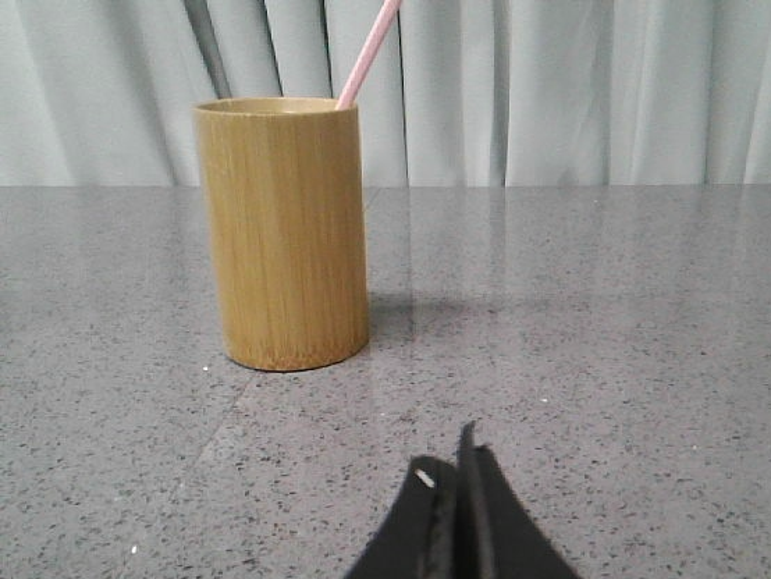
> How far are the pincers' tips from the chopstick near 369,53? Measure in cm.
27.8
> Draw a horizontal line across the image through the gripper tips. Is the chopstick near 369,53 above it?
yes
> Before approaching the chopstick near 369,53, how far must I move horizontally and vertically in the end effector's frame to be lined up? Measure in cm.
left by 4.0; up by 7.4
